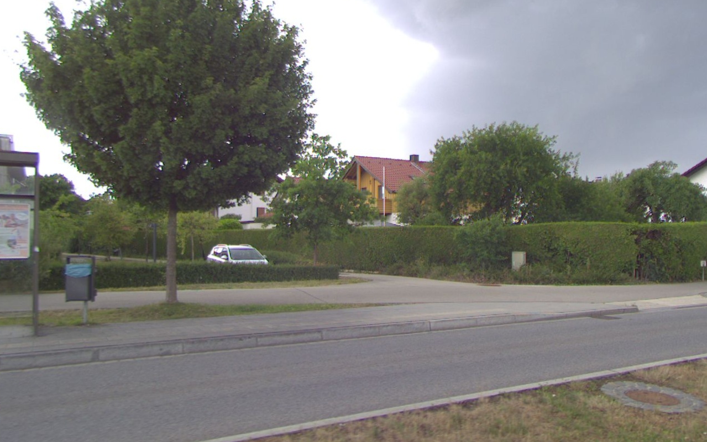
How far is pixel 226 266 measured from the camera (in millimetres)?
17841

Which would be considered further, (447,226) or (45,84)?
(447,226)

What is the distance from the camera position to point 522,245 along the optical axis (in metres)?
20.6

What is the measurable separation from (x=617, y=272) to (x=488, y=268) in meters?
4.12

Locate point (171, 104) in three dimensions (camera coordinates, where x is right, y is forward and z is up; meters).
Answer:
(-3.16, 9.36, 1.94)

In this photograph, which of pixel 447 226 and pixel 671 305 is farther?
pixel 447 226

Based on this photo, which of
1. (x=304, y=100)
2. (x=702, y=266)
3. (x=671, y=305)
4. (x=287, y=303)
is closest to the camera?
(x=304, y=100)

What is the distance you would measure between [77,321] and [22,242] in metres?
1.60

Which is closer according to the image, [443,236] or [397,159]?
[443,236]

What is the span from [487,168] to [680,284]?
841 cm

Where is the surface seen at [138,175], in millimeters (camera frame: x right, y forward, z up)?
(-3640, 9116, 730)

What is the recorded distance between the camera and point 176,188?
9735 mm

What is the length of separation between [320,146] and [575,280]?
394 inches

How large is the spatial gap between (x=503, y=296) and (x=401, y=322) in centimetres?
483

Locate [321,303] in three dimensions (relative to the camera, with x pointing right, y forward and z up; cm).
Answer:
(-68, 1154, -168)

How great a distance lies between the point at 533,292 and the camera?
1405 centimetres

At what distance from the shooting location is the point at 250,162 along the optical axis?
9.33 meters

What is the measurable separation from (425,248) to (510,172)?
474cm

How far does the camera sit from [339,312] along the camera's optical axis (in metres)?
10.00

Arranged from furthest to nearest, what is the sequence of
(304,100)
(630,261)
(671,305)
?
(630,261), (671,305), (304,100)

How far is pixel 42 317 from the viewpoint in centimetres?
896

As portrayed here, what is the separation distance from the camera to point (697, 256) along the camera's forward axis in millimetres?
20073

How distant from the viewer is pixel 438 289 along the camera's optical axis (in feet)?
46.7
